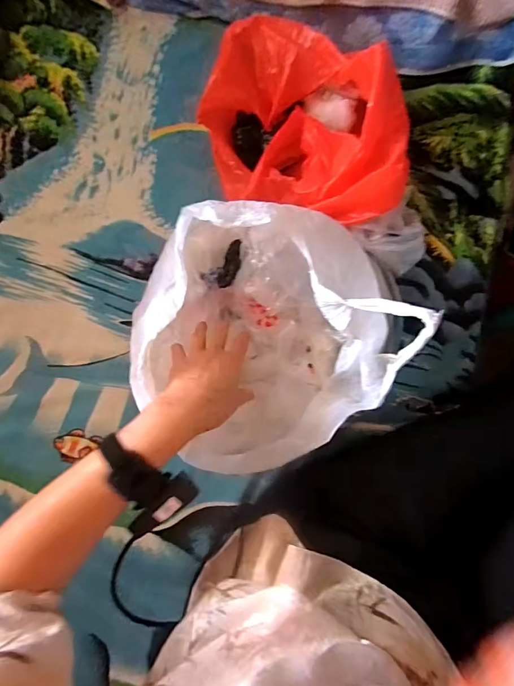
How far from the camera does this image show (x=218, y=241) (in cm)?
51.9

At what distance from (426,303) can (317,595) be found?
0.409 metres

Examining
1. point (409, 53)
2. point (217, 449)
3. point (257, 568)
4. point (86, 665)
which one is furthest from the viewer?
point (409, 53)

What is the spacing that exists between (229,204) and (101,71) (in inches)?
17.73

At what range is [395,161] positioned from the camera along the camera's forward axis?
1.667 ft

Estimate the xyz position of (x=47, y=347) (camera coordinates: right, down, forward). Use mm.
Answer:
(-327, 7, 607)

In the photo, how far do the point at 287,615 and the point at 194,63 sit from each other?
0.767 meters

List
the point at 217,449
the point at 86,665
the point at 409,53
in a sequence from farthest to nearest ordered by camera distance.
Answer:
the point at 409,53 → the point at 86,665 → the point at 217,449

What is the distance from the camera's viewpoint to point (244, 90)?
55.0 cm

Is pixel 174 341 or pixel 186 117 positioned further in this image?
pixel 186 117

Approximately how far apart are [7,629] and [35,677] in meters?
0.040

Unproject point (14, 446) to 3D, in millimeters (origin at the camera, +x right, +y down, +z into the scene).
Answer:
(-358, 153, 575)

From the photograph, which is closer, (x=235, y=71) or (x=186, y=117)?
(x=235, y=71)

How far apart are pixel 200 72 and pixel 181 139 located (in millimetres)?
118

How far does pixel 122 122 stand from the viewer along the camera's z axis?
63.8 cm

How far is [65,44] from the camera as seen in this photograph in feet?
2.115

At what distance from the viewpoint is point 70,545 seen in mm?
331

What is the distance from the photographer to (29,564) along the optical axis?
12.02 inches

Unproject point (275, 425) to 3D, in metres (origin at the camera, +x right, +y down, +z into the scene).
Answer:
(0.025, 0.110, 0.517)

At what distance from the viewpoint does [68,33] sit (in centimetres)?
64.2

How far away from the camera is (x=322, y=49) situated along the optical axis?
0.509 meters

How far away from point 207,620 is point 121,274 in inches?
18.90
